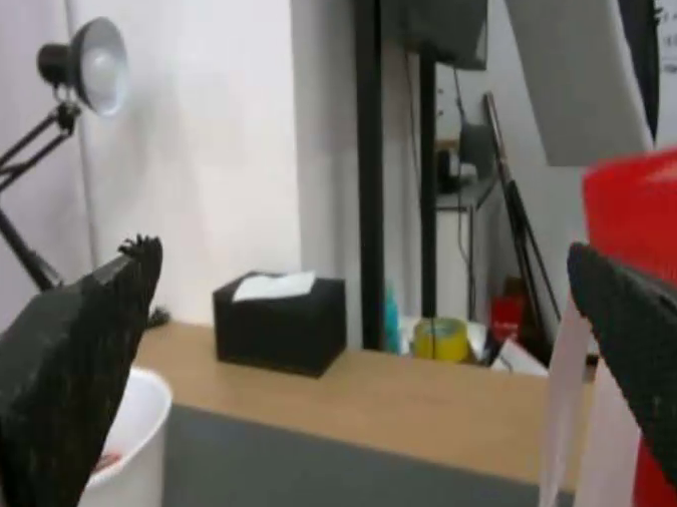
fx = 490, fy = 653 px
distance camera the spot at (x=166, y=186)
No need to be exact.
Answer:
I'd estimate 100 cm.
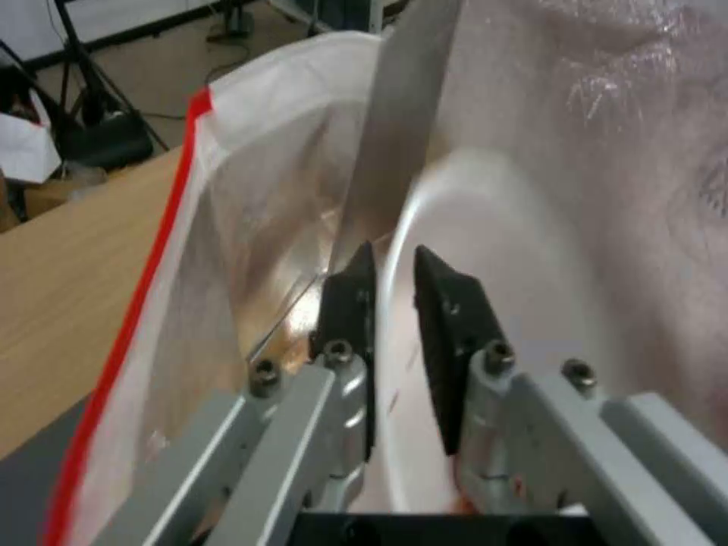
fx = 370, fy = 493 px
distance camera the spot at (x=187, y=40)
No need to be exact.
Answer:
I'd estimate 243 cm.
